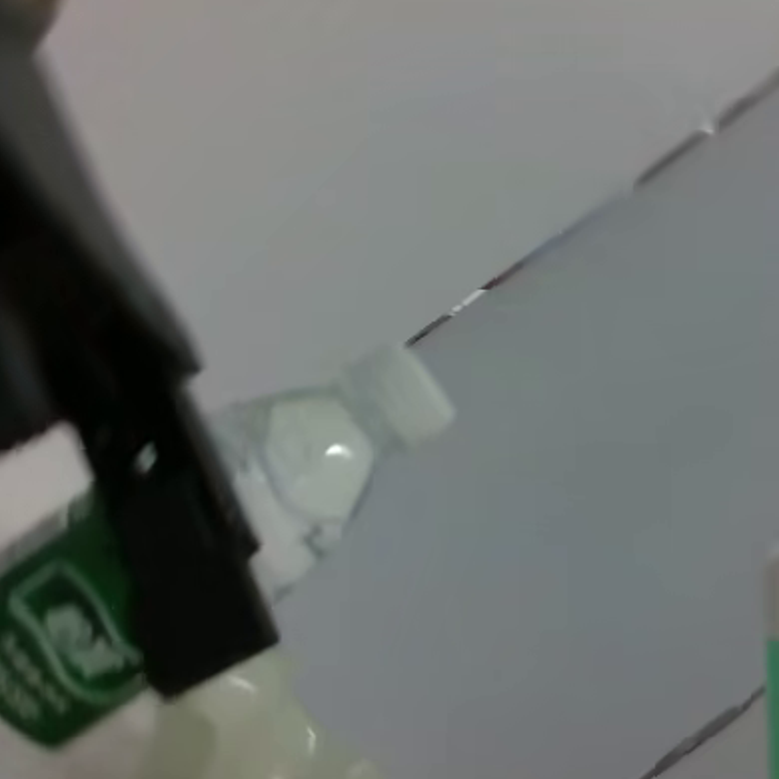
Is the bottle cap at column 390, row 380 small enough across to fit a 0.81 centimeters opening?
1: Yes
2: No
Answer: 2
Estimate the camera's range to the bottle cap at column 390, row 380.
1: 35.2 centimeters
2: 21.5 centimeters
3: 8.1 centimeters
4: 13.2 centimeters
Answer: 1
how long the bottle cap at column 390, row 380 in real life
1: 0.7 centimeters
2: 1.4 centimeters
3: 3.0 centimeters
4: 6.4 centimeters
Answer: 3
